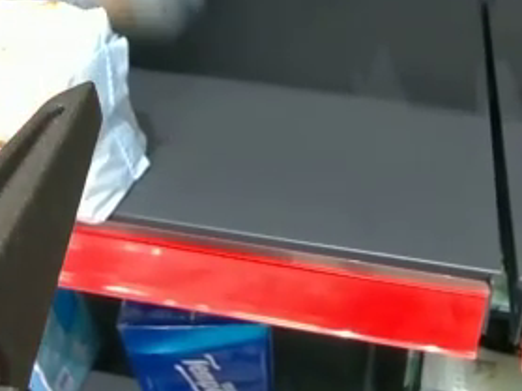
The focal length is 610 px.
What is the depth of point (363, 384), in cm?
66.4
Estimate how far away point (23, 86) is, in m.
0.276
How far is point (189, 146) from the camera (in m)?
0.385
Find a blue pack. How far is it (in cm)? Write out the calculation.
Pixel: (197, 352)
Endpoints: (126, 350), (270, 350)
Apparent size = 270 − 126 = 144 px
True size ≈ 13.7 cm
Depth = focal length × true size ÷ apparent size = 610 × 13.7 ÷ 144 = 58.0 cm
